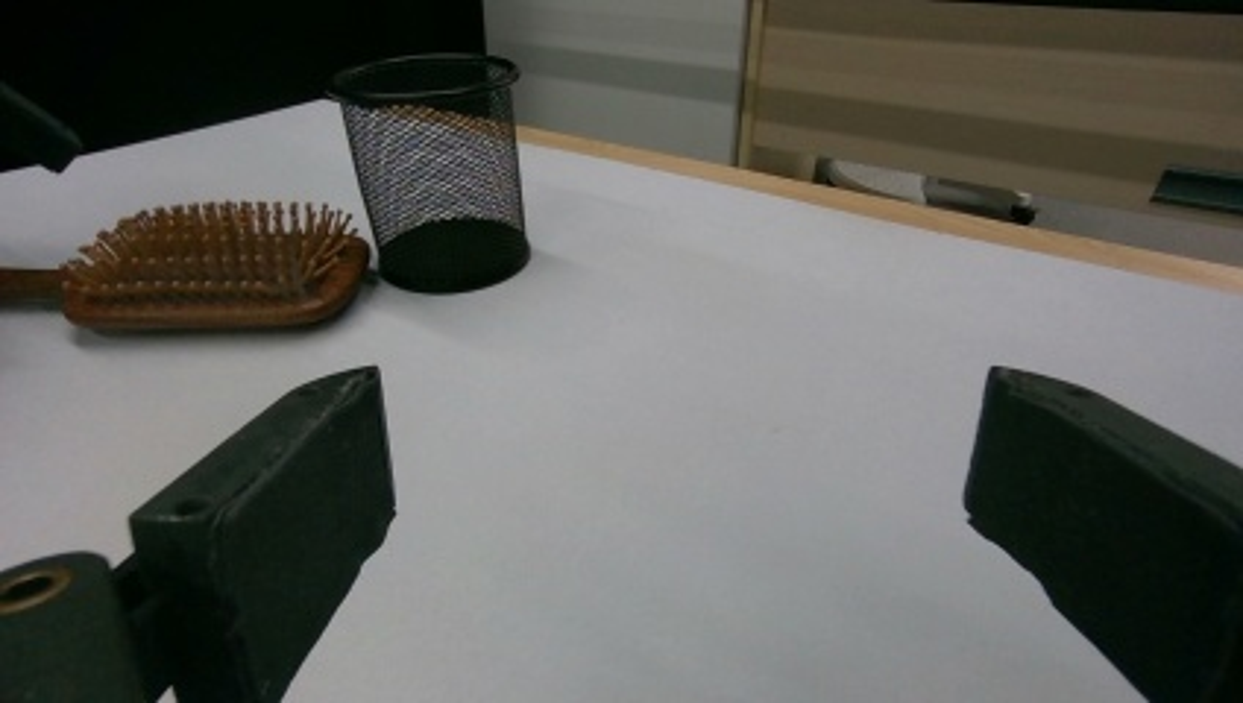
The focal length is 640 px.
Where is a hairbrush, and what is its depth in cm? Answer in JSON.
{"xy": [203, 265], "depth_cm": 29.0}
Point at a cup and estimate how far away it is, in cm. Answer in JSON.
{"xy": [426, 103], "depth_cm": 27.1}
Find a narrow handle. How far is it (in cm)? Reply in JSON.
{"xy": [33, 288], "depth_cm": 30.5}
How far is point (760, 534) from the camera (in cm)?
19.5
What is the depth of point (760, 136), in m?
1.497
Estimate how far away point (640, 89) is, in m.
1.556
